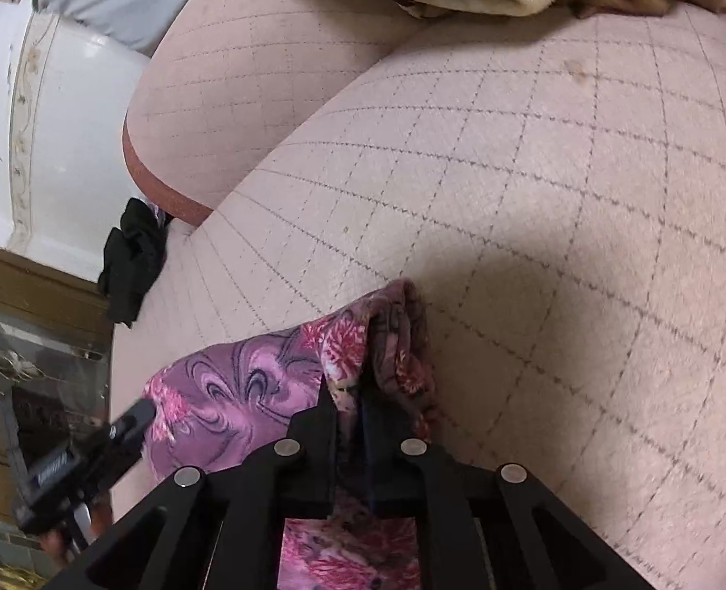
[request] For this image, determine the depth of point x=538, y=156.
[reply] 10.3 cm
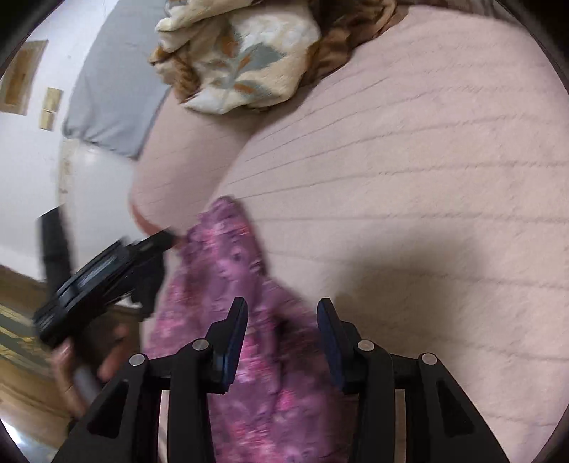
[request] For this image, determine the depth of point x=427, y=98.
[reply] 9.7 cm
